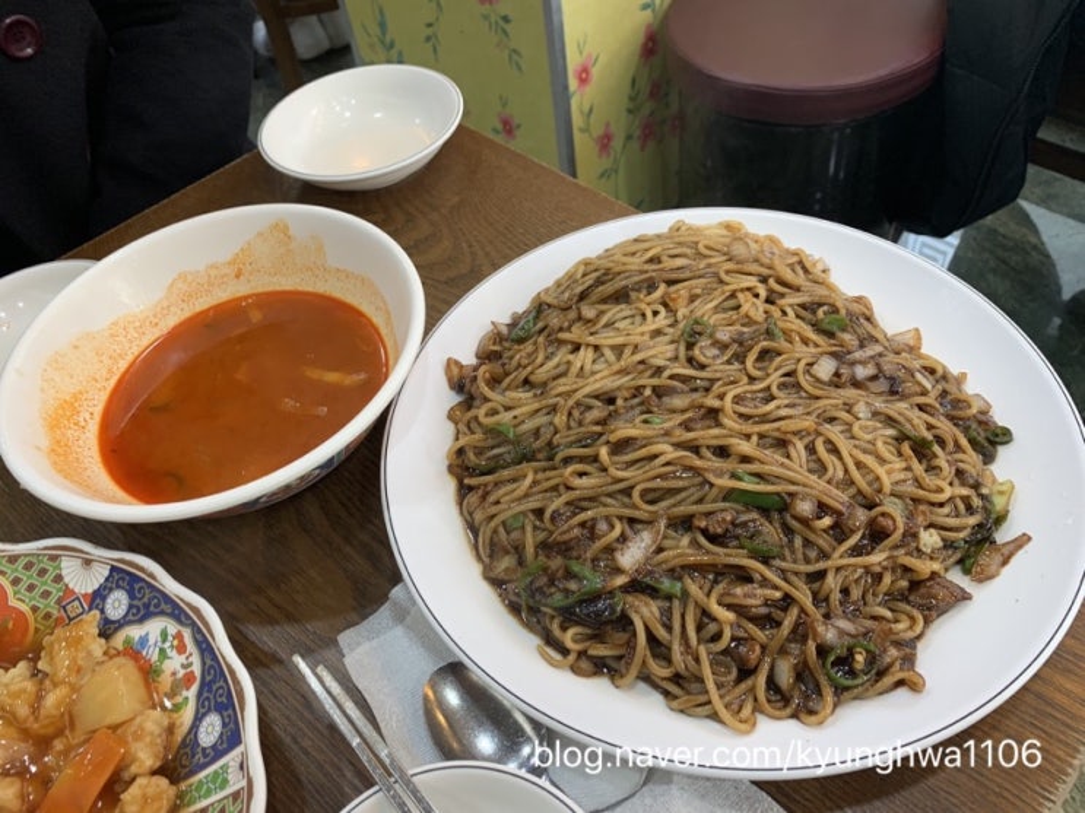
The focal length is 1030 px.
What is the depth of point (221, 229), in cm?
53.6
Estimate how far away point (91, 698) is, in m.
0.409
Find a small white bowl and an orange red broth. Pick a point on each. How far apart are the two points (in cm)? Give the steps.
Small white bowl: pixel (361, 126), depth ≈ 68.9 cm
Orange red broth: pixel (240, 393), depth ≈ 50.0 cm
Gap across the image ≈ 18.2 cm
Depth gap = 68.9 - 50.0 = 18.9 cm
Total distance = √(gap across the image² + depth gap²) = √(18.2² + 18.9²) = 26.2 cm
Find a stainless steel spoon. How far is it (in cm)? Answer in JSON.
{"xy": [479, 721], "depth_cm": 42.8}
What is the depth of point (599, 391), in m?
0.502
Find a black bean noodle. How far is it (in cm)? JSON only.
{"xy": [723, 476], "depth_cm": 45.9}
